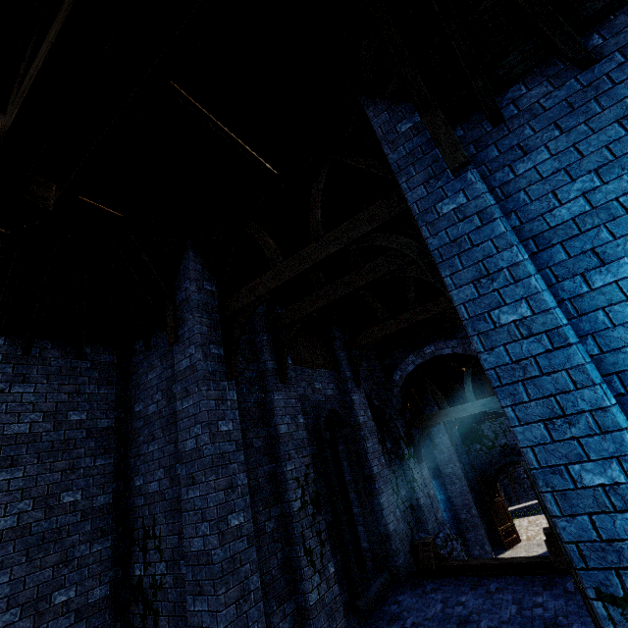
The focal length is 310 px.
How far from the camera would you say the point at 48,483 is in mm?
5980

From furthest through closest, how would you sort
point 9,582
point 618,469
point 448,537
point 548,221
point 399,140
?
point 448,537 → point 9,582 → point 399,140 → point 548,221 → point 618,469

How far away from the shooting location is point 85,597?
18.9ft

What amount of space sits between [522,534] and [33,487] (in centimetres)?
2243

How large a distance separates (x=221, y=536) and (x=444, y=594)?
5.97 m

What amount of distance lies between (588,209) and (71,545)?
9521mm

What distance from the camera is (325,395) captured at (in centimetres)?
942

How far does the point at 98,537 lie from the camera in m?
6.24

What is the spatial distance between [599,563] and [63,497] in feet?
26.6

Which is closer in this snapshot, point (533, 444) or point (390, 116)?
point (533, 444)

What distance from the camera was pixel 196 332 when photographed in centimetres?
613

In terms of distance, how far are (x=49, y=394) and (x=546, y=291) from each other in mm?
8729

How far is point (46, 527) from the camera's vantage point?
572 centimetres

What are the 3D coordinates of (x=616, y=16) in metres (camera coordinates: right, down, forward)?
(3.33, -3.28, 3.46)

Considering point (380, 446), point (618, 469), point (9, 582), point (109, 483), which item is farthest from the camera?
point (380, 446)

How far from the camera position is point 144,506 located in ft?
20.9

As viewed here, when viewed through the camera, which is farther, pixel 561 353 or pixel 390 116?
pixel 390 116

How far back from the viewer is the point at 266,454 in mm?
6645

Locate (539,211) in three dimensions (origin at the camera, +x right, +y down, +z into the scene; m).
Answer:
(2.50, -1.14, 3.48)

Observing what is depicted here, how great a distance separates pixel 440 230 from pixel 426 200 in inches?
18.5

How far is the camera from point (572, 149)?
3.43 meters

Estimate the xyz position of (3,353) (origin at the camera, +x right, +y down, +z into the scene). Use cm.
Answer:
(-615, 79, 622)

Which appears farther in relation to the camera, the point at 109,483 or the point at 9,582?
the point at 109,483
